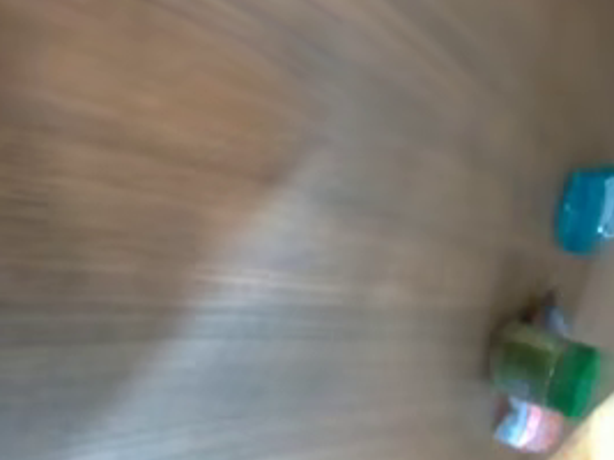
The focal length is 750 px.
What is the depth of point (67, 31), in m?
0.218
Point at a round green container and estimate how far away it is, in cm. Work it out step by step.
Position in the image: (543, 366)
Opposite edges: (533, 401), (556, 336)
Size in pixels = sqrt((556 - 533)**2 + (401 - 336)**2) = 69 px
Physical size ~ 5.5 cm
Depth = focal length * physical size / size in pixels = 750 * 5.5 / 69 = 59.8 cm
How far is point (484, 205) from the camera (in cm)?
51.5
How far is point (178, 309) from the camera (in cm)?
28.8
